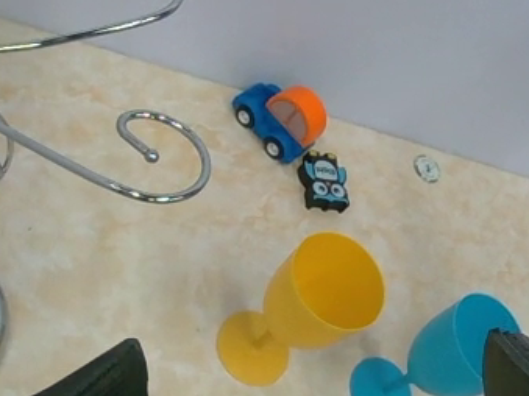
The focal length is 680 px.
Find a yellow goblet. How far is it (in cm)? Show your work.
Pixel: (348, 300)
Opposite edges: (269, 284), (331, 344)
Size in pixels = √((331 - 269)² + (344 - 284)²) = 86 px
True size ≈ 6.6 cm
Distance = focal length × true size / size in pixels = 680 × 6.6 / 86 = 52.2 cm
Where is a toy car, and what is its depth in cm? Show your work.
Pixel: (283, 114)
Opposite edges: (257, 136), (310, 89)
Size in pixels = √((310 - 257)² + (136 - 89)²) = 71 px
True size ≈ 7.8 cm
Distance = focal length × true size / size in pixels = 680 × 7.8 / 71 = 74.7 cm
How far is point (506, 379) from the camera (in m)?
0.132
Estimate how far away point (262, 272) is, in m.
0.691
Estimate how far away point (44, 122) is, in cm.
64.1
